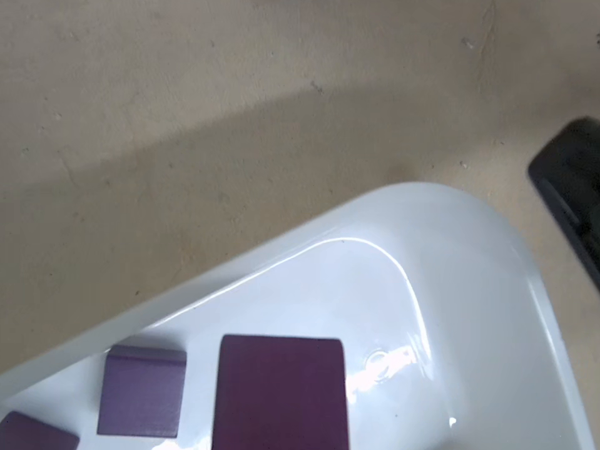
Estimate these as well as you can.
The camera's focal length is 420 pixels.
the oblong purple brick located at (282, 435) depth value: 8.6 cm.
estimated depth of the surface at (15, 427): 14.9 cm.
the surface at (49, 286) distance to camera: 16.2 cm.
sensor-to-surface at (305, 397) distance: 9.0 cm.
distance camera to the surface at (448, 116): 20.3 cm.
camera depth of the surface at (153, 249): 17.1 cm.
